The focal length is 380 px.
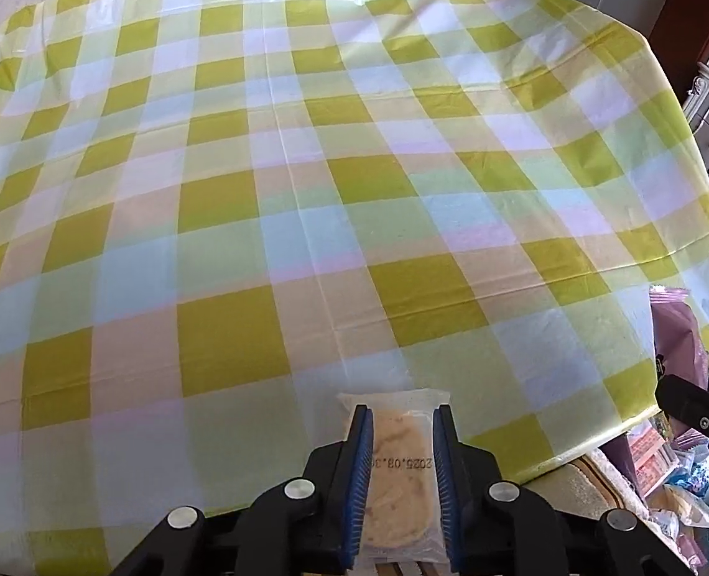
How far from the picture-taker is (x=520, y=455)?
0.16 m

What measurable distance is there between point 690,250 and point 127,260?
46.0 centimetres

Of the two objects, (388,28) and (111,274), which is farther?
(388,28)

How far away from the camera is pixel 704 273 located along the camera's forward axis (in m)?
0.25

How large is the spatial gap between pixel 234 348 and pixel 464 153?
25.1 centimetres

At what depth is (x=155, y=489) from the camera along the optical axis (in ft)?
0.47

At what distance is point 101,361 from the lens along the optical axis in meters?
0.18

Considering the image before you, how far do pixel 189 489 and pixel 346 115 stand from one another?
0.32m

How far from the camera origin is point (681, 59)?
0.86m

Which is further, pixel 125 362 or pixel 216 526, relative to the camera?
pixel 125 362

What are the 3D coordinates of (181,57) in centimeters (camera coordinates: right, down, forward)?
(-21.7, -28.2, 37.1)

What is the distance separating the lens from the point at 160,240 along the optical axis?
0.752ft

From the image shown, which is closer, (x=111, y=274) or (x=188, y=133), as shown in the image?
(x=111, y=274)

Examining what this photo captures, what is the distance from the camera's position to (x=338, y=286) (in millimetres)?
217

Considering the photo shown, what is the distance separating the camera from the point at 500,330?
20.8cm

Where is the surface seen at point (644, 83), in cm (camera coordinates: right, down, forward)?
(28.6, -22.5, 27.1)

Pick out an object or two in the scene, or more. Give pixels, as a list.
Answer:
- round flat pastry (399, 470)

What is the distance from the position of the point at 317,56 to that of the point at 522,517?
471 millimetres
